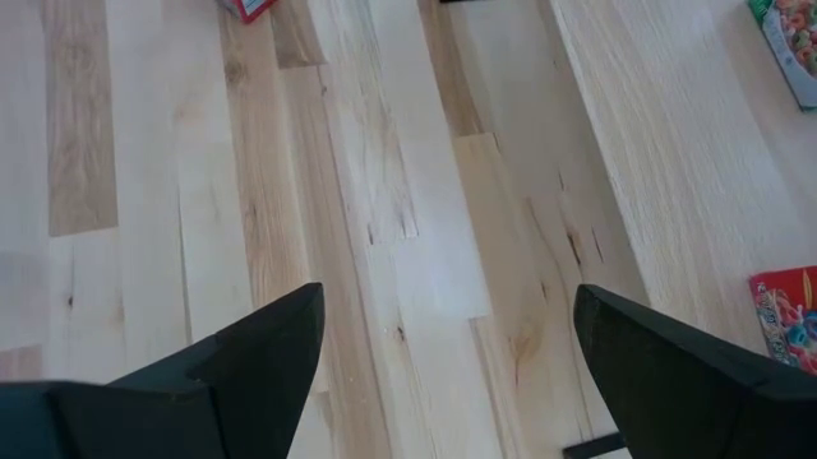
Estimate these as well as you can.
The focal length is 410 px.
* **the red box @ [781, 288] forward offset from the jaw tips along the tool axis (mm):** 58
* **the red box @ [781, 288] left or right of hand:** right
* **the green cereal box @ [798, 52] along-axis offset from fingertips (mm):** 134
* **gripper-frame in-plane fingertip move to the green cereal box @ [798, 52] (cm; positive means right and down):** [19, -7]
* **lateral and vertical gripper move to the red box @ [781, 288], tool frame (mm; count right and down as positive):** [146, 28]
